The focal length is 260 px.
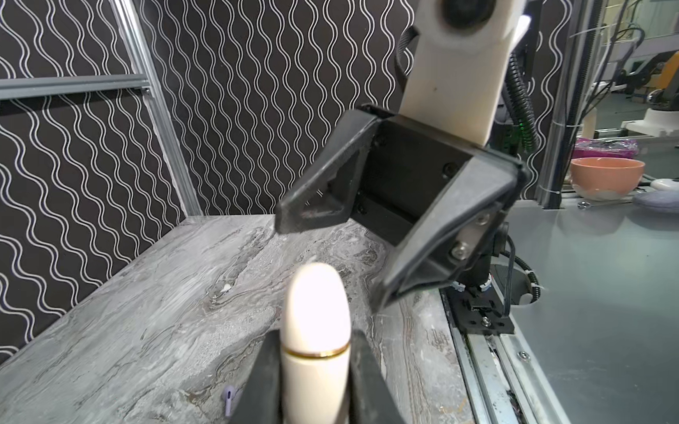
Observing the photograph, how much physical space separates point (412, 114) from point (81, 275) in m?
0.759

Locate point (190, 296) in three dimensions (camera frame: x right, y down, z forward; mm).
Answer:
(-293, 154, 500)

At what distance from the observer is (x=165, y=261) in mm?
612

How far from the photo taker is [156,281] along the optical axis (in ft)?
1.803

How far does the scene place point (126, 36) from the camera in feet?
2.069

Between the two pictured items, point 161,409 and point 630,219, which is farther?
point 630,219

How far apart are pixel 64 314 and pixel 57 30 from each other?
55.4 centimetres

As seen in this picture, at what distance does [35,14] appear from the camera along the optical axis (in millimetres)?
456

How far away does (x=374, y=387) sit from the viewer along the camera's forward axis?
0.069 metres

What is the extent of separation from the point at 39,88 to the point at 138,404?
0.562m

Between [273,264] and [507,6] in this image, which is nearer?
[507,6]

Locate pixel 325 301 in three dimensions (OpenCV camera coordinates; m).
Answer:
(-0.005, 0.025, 0.082)

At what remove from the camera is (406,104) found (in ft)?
0.505

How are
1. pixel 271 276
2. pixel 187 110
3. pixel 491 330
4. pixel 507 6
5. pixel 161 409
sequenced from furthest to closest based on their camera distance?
1. pixel 187 110
2. pixel 271 276
3. pixel 491 330
4. pixel 161 409
5. pixel 507 6

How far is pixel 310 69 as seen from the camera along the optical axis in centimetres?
62.1

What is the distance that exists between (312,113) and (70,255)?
62.5 centimetres

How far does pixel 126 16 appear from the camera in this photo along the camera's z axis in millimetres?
616
